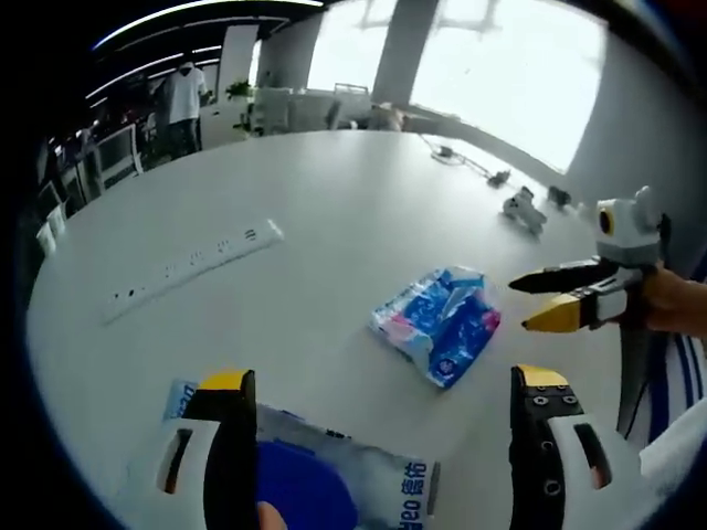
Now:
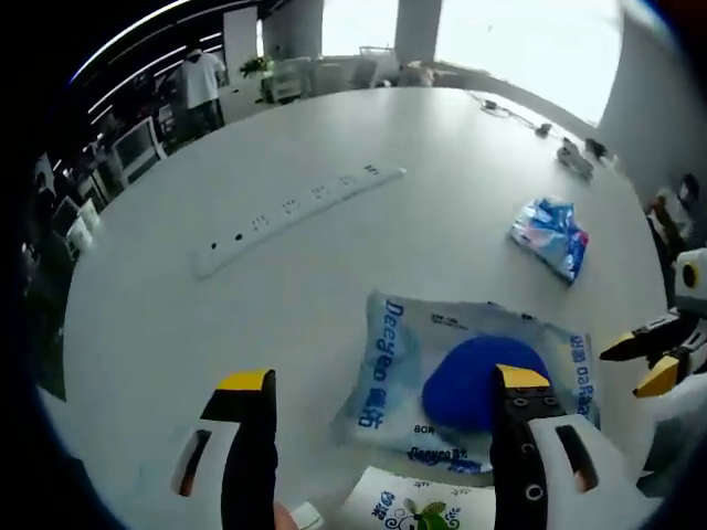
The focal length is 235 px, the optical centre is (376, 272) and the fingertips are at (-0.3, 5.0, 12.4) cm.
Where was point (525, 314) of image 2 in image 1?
[333, 431]
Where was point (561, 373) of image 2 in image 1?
[378, 505]
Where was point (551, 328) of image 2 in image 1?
[378, 452]
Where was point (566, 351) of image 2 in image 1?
[394, 480]
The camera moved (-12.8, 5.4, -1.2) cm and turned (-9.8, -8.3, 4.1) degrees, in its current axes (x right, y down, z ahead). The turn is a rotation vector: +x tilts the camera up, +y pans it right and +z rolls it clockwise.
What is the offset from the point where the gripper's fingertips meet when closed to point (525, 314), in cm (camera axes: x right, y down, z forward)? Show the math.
In image 1: (333, 431)
Lens distortion: too large to triangulate
Depth: about 17.0 cm
Right of the camera: about 12.8 cm
Down from the camera: about 3.6 cm
Offset = (right, down, depth) - fingertips = (12.8, 3.6, 17.0) - (-0.3, 5.0, 12.4) = (13.1, -1.4, 4.6) cm
Would the fingertips close on that exact spot? no
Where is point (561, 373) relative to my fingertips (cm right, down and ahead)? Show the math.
In image 1: (378, 505)
Lens distortion: too large to triangulate
Depth: about 14.1 cm
Right of the camera: about 16.0 cm
Down from the camera: about 8.7 cm
Offset = (right, down, depth) - fingertips = (16.0, 8.7, 14.1) - (-0.3, 5.0, 12.4) = (16.3, 3.7, 1.7) cm
Would the fingertips close on that exact spot? no
